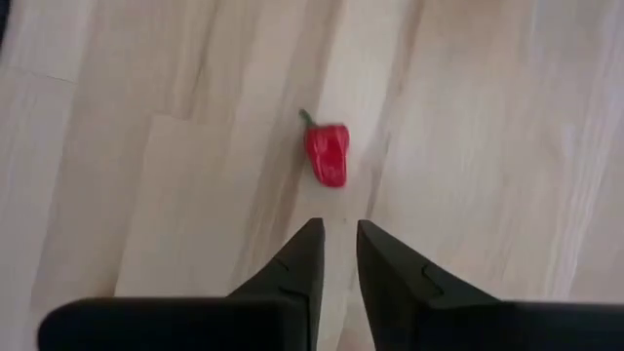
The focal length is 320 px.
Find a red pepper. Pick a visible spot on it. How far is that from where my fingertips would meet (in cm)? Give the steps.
Where the fingertips would meet: pixel (343, 231), depth ≈ 10.9 cm
Red pepper: pixel (328, 136), depth ≈ 17.8 cm
Ahead = object depth − fingertip depth = 17.8 − 10.9 = 6.9 cm
Right of the fingertips ≈ -0.2 cm
Down from the fingertips ≈ -4.2 cm
Straight-line distance = √(ahead² + right² + down²) = √(6.9² + (-0.2)² + (-4.2)²) = 8.1 cm
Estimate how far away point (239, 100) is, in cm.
18.6
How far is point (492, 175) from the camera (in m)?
0.195
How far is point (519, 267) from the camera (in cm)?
20.0
